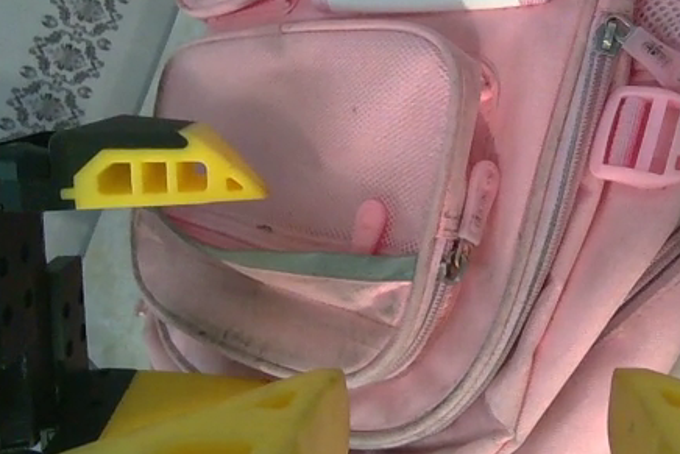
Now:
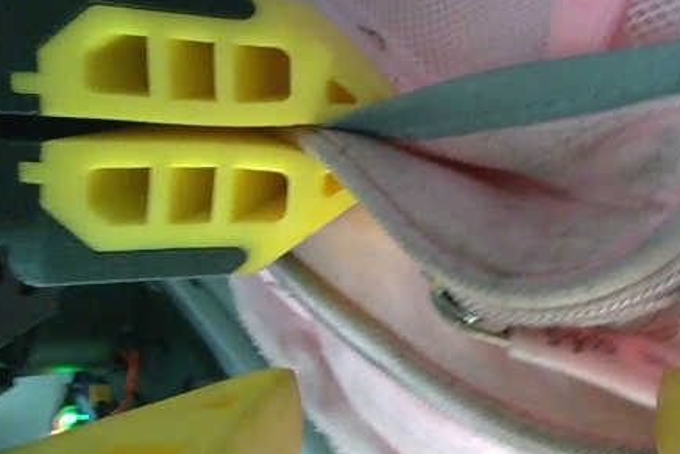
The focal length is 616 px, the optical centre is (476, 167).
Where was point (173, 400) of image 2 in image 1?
on the gripper
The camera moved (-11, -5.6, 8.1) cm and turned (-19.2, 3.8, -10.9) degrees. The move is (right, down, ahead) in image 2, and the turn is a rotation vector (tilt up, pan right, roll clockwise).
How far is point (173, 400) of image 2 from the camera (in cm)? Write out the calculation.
In image 1: it moves with the camera, so can't triangulate
Depth by eye ~ 7.8 cm
